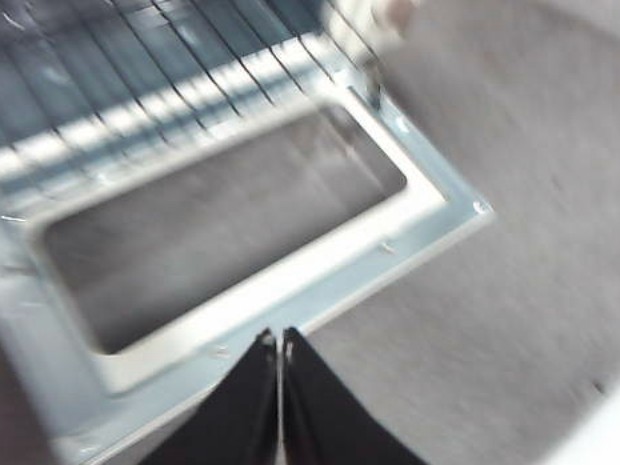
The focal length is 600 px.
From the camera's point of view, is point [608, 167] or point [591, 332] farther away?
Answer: point [608, 167]
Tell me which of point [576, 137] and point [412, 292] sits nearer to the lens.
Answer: point [412, 292]
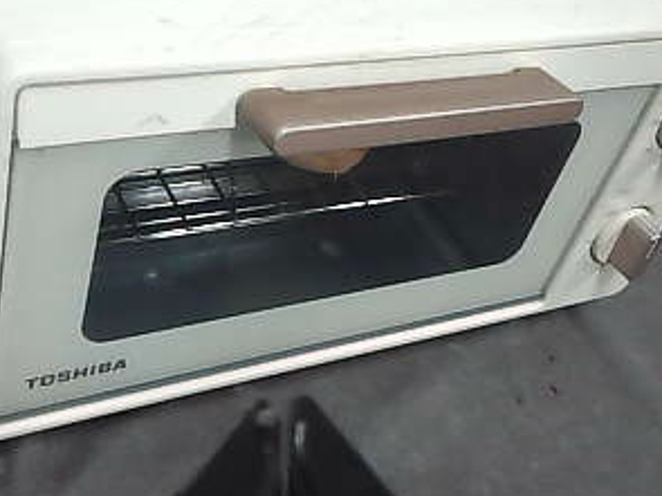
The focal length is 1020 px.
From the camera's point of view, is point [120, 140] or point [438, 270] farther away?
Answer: point [438, 270]
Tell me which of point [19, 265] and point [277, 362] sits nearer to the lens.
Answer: point [19, 265]
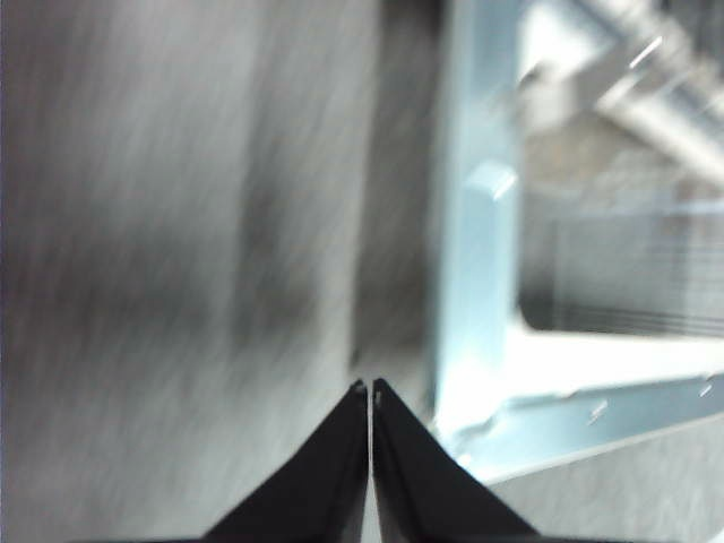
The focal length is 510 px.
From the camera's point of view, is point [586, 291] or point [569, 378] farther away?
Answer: point [586, 291]
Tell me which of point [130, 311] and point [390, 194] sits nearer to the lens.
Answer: point [130, 311]
